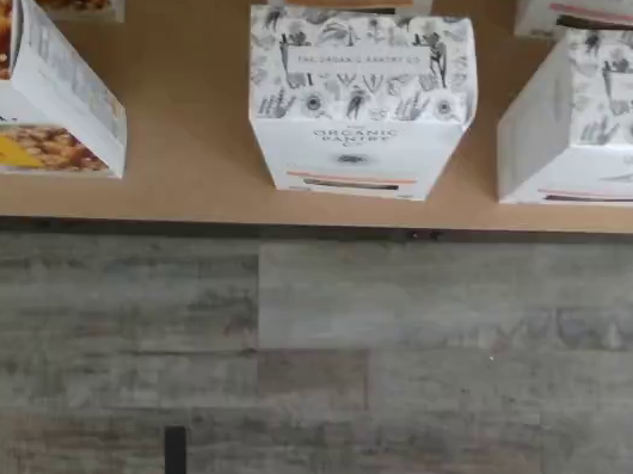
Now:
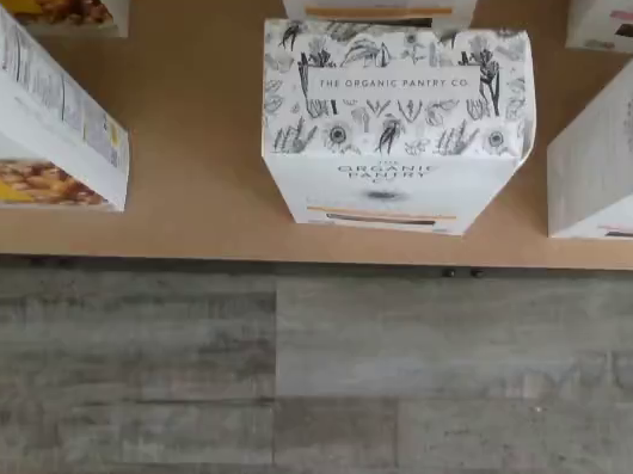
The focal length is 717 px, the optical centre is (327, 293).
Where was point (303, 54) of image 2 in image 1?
[284, 34]
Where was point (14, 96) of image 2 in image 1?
[37, 68]
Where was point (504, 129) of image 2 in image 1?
[451, 99]
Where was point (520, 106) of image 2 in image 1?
[463, 80]
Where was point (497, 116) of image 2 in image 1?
[444, 88]
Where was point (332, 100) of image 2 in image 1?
[308, 74]
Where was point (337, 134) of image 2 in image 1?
[312, 102]
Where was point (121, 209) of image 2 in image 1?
[119, 176]
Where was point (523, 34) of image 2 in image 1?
[466, 20]
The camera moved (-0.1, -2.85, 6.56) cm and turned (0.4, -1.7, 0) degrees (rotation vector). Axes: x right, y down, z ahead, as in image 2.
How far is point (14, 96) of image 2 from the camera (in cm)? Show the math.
In image 1: (37, 68)
Lens distortion: small
With the camera's turn undone = (37, 68) rotated by (-0.4, 1.7, 0) degrees = (62, 76)
Shift in x = 62 − 14 = 48 px
Pixels from centre = 62 − 327 = -265 px
Depth = (focal length × move right − pixels from centre × move ahead) / shift = (717 × (-0.1) − (-265) × 6.56) / 48 = (-71.7 − (-1738.4)) / 48 = 1666.7 / 48 = 34.7 cm
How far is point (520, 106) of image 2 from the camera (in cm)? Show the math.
In image 1: (463, 80)
Lens distortion: small
With the camera's turn undone = (463, 80) rotated by (-0.4, 1.7, 0) degrees = (485, 84)
Shift in x = 485 − 520 = -35 px
Pixels from centre = 485 − 327 = 158 px
Depth = (focal length × move right − pixels from centre × move ahead) / shift = (717 × (-0.1) − 158 × 6.56) / (-35) = (-71.7 − 1036.48) / (-35) = -1108.18 / (-35) = 31.7 cm
